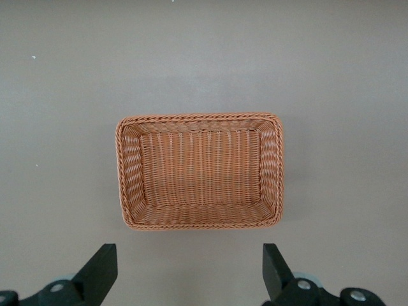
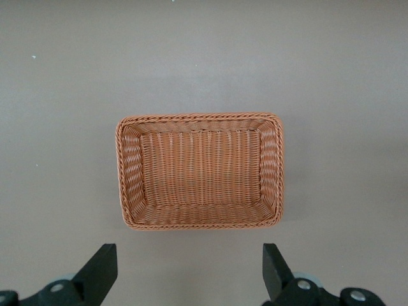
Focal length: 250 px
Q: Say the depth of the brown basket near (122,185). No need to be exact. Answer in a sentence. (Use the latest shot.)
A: The depth is 513 mm.
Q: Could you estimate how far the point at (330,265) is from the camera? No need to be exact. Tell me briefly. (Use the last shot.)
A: Roughly 606 mm from the viewpoint.
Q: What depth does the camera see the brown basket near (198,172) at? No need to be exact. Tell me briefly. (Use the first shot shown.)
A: Somewhere near 573 mm.
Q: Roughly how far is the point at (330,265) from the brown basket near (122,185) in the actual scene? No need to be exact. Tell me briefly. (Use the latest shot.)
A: Close to 533 mm.
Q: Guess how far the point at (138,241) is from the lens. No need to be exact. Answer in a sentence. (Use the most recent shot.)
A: I'd estimate 599 mm.
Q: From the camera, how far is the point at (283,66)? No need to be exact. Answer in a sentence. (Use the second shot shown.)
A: I'd estimate 542 mm.
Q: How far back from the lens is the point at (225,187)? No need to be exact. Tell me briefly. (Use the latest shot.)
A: Somewhere near 577 mm.
